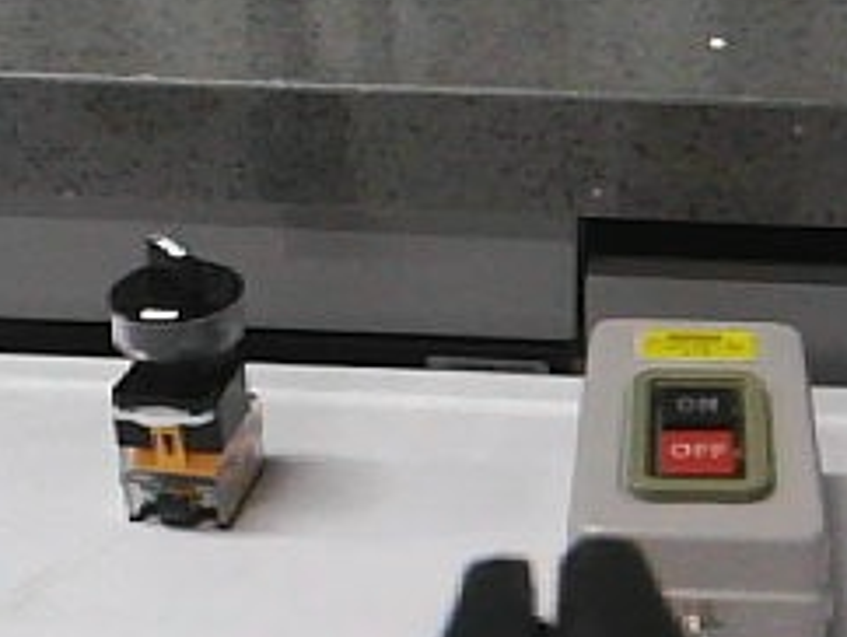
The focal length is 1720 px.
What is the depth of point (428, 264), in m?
0.531
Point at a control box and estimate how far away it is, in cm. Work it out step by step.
Pixel: (694, 463)
Edge pixels: (572, 514), (824, 514)
Span in pixels = 824 − 572 = 252 px
Physical span ≈ 5.5 cm
Distance from the camera = focal length × physical span ÷ span in pixels = 1720 × 5.5 ÷ 252 = 37.5 cm
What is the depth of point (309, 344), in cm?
54.7
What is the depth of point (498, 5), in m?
0.573
